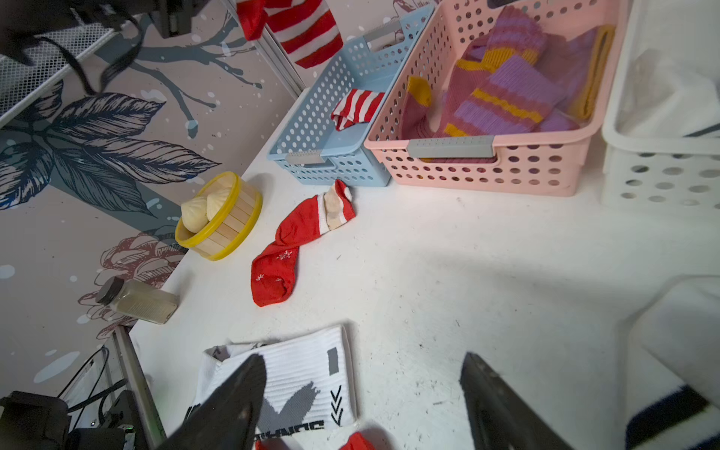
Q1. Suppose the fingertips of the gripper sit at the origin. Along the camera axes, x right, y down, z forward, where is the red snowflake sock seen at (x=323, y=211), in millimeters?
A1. (-57, -66, 291)

